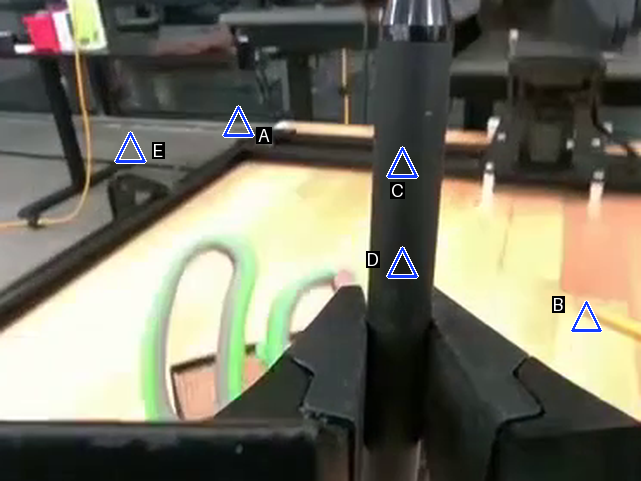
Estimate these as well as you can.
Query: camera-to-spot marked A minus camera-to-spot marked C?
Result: 362.8 cm
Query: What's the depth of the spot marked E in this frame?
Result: 364.4 cm
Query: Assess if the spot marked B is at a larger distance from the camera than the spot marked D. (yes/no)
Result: Yes
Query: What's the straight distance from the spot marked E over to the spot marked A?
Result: 72.6 cm
